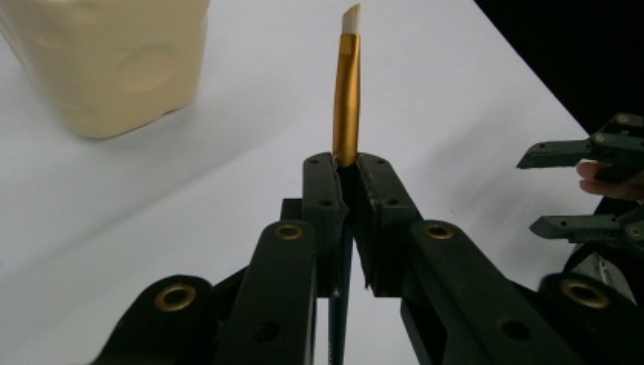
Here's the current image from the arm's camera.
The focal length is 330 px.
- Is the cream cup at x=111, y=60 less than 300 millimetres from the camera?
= yes
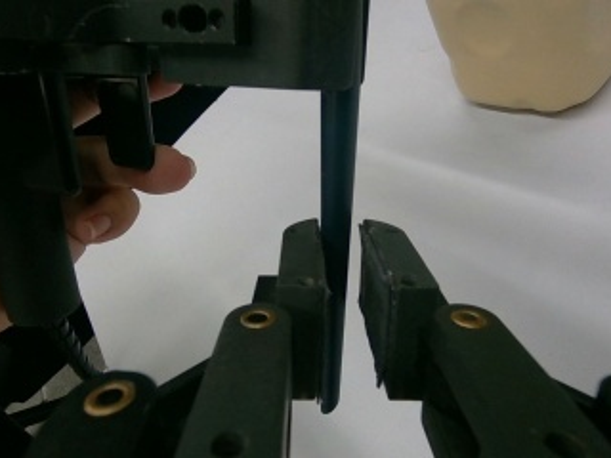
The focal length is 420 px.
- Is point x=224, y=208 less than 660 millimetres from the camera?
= yes
